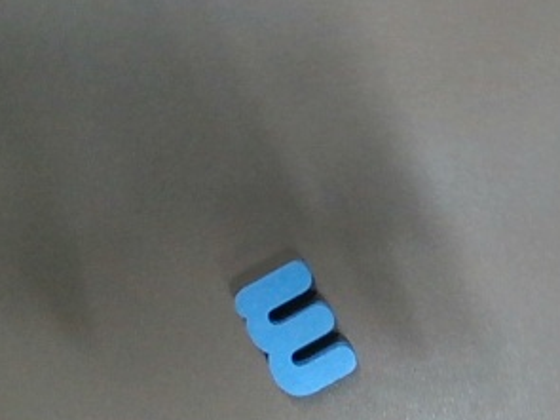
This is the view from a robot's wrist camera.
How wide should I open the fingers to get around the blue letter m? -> 0.9 inches.
